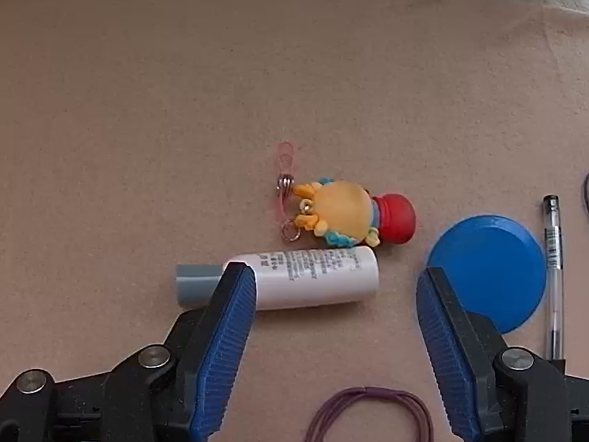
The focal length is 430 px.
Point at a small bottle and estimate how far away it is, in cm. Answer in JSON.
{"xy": [296, 278], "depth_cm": 14.4}
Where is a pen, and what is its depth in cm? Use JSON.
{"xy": [553, 344], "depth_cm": 17.2}
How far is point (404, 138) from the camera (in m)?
0.201
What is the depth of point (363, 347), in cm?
15.7
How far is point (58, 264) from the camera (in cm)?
13.9
